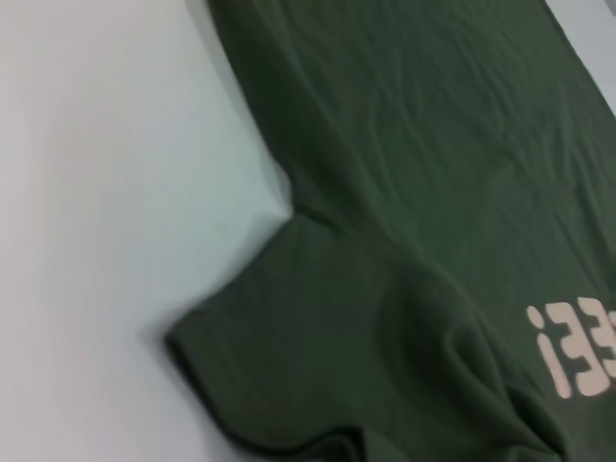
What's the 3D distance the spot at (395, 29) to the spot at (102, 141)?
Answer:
~25.4 centimeters.
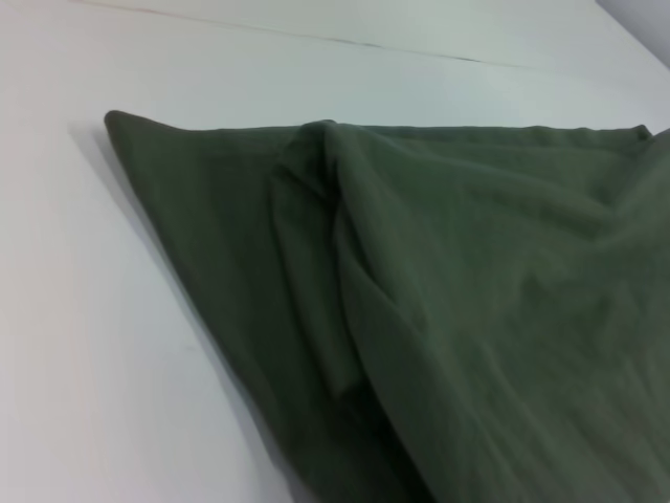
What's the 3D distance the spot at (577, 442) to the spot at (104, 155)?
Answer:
~24.5 centimeters.
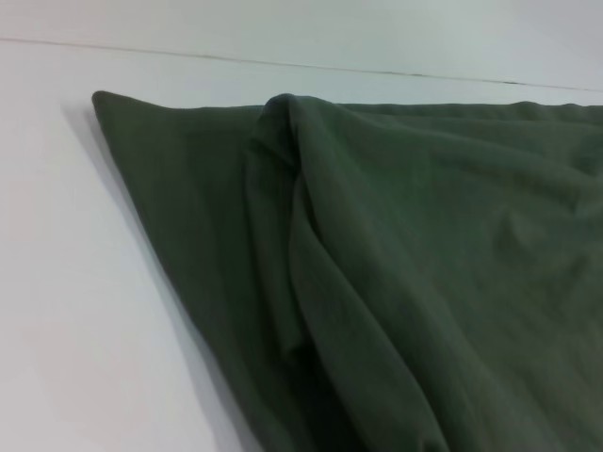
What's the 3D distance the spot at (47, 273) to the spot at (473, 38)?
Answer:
~46.7 centimeters.
